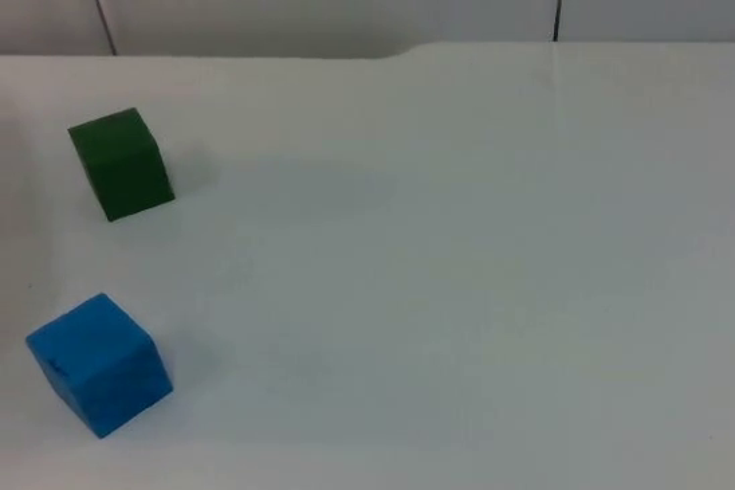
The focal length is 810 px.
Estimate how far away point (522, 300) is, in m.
0.527
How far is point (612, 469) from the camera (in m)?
0.445
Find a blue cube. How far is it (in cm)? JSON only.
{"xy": [99, 361], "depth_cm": 43.5}
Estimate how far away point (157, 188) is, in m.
0.578
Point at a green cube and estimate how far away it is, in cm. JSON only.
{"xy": [117, 148], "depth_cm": 54.9}
